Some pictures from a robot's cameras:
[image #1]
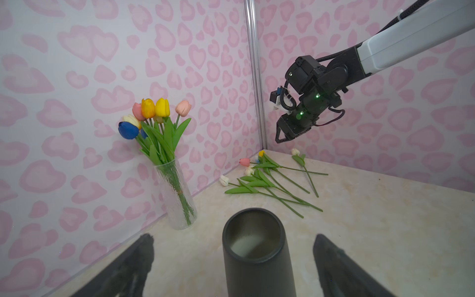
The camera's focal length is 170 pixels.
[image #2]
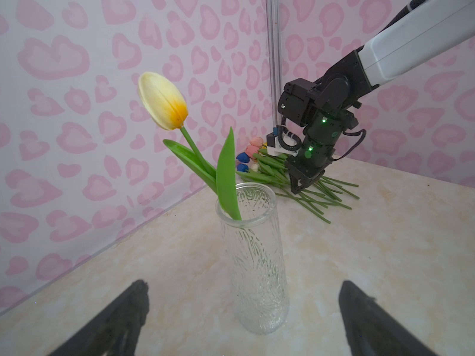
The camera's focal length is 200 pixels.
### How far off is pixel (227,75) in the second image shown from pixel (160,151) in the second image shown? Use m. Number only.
0.298

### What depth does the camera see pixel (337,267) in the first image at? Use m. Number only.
0.074

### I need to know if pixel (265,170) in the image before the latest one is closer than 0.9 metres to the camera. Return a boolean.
True

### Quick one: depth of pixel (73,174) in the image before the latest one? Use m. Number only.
0.418

